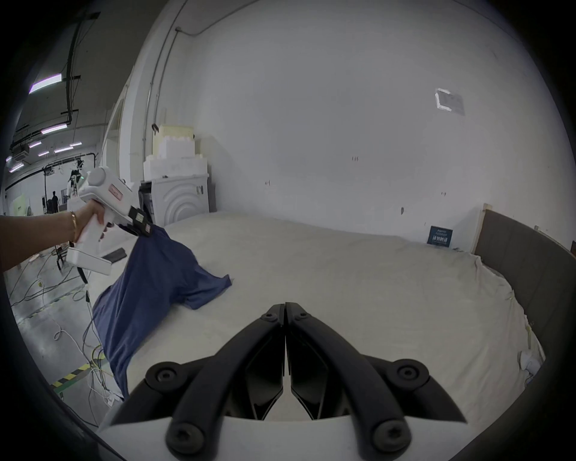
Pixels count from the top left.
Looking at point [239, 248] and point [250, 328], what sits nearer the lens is point [250, 328].
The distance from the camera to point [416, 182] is 81.3 cm.
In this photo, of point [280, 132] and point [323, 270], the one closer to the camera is point [323, 270].
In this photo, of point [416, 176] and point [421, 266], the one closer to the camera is point [421, 266].
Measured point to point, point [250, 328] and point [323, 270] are 54.5 cm apart.
